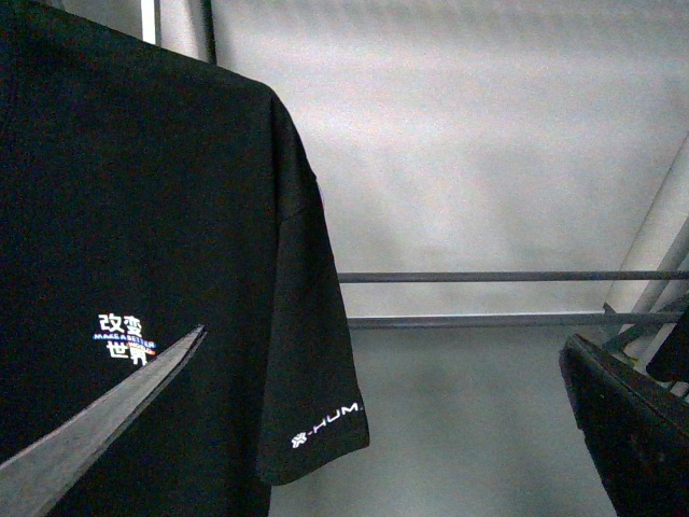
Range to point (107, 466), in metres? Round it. 0.06 metres
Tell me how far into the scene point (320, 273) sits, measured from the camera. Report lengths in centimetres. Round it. 32 centimetres
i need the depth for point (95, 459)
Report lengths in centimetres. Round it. 6 centimetres
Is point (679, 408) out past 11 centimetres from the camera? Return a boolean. False
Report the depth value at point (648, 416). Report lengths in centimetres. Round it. 7 centimetres
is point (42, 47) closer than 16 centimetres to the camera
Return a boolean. False
